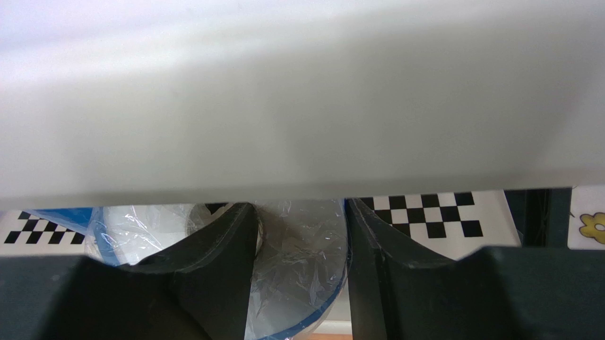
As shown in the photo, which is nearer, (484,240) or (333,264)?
(333,264)

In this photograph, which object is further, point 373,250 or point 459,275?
point 373,250

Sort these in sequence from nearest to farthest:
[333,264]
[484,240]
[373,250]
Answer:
1. [373,250]
2. [333,264]
3. [484,240]

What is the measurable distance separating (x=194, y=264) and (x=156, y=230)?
7.7 centimetres

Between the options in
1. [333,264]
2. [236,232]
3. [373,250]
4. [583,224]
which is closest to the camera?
[373,250]

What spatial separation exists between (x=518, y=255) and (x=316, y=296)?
10.0 centimetres

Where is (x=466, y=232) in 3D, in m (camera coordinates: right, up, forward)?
(0.120, -0.045, 0.215)

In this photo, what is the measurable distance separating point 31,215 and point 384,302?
0.368 meters

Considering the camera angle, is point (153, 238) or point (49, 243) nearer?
point (153, 238)

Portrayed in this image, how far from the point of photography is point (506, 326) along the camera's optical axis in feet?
0.108

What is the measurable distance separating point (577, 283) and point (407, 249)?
0.051 meters

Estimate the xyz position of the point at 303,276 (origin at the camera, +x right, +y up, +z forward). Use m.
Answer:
(0.002, -0.044, 0.125)

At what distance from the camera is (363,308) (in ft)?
0.299

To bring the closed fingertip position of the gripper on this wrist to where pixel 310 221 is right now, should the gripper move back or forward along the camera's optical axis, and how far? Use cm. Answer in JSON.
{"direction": "back", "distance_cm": 2.5}

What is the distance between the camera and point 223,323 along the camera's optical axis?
0.088 m

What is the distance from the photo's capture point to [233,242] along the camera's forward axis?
0.100 meters

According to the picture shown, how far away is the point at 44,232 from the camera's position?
11.24 inches

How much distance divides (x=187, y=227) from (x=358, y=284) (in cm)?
7.6

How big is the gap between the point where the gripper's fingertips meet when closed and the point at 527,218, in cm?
15.9

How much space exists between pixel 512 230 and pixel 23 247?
1.346 feet

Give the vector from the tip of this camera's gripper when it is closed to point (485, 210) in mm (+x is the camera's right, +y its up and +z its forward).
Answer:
(137, -13, 71)

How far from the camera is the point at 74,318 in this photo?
37 millimetres

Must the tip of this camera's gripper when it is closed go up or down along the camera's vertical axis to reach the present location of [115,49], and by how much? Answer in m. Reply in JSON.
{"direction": "up", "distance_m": 0.035}

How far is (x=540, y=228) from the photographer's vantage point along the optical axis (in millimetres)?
185

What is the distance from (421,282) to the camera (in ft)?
0.152

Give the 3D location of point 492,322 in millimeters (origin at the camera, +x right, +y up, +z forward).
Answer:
(23, -18, 35)

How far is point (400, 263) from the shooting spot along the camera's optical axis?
66 millimetres
